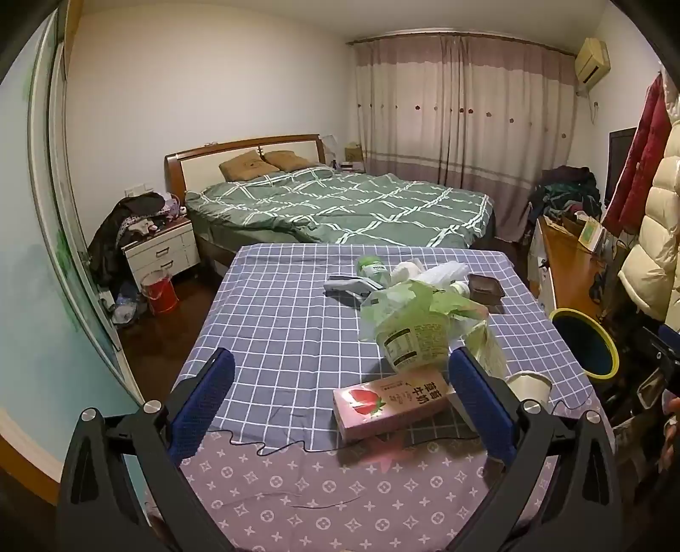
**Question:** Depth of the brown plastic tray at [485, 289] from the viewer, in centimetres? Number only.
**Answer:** 42.8

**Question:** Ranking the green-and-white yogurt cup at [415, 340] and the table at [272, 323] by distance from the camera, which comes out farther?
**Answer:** table

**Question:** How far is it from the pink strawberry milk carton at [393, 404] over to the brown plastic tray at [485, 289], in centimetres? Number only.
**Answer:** 30.9

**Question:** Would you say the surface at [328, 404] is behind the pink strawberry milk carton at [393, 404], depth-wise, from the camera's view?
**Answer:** Yes

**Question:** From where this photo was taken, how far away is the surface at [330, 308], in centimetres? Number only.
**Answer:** 43.3

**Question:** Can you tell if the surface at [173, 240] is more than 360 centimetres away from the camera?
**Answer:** No

